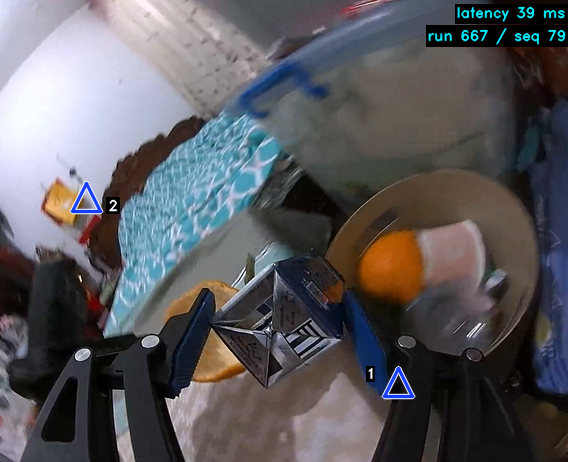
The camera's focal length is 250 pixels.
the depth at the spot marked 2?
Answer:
around 181.7 cm
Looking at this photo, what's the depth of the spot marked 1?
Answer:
around 5.7 cm
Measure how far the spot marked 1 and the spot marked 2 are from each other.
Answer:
around 264.5 cm
